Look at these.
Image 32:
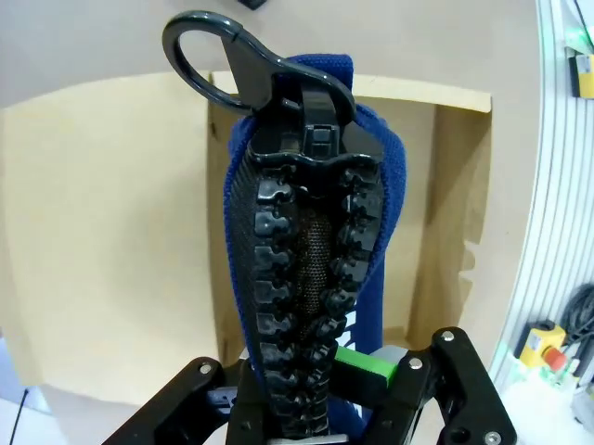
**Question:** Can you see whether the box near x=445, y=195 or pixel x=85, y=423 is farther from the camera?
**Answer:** pixel x=85, y=423

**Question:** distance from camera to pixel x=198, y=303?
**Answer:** 8.3 inches

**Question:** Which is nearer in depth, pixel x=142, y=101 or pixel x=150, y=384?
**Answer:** pixel x=142, y=101

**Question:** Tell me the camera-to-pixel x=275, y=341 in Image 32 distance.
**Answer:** 3.2 inches

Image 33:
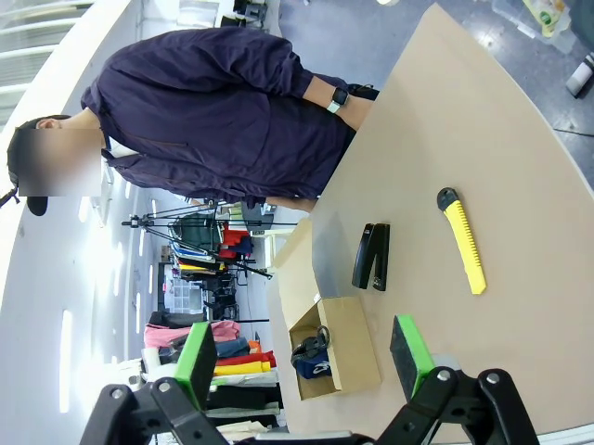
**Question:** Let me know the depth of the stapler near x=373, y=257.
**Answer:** 22.0 inches

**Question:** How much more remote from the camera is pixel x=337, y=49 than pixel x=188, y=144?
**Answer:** 70.4 inches

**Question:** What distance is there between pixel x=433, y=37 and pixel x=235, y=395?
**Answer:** 86.2 inches

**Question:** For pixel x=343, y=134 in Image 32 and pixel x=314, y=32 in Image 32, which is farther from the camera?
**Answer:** pixel x=314, y=32 in Image 32

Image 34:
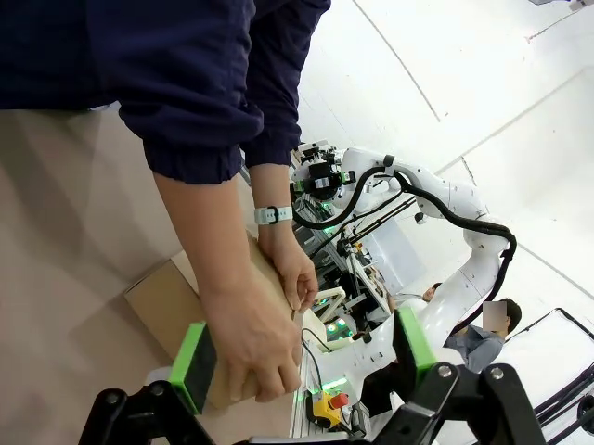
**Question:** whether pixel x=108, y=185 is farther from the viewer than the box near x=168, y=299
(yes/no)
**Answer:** yes

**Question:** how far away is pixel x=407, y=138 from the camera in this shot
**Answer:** 151.8 inches

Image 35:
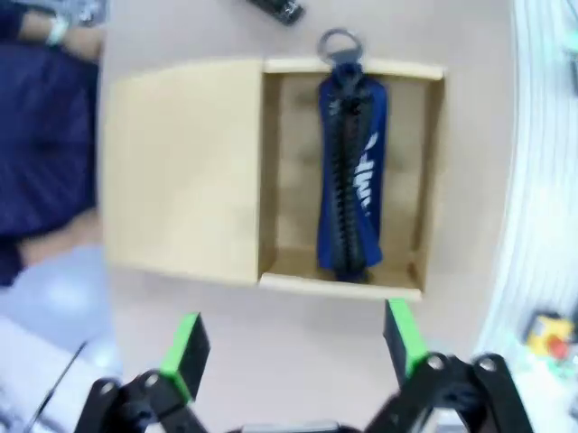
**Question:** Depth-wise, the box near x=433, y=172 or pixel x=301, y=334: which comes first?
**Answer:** the box near x=433, y=172

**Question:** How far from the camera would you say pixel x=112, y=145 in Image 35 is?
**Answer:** 14.0 inches

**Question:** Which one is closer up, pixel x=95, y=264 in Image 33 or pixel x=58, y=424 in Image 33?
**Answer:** pixel x=58, y=424 in Image 33

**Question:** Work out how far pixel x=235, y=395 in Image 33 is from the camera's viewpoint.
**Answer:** 78.7 inches

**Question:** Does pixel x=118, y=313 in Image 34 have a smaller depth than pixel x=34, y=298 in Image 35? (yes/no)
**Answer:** yes

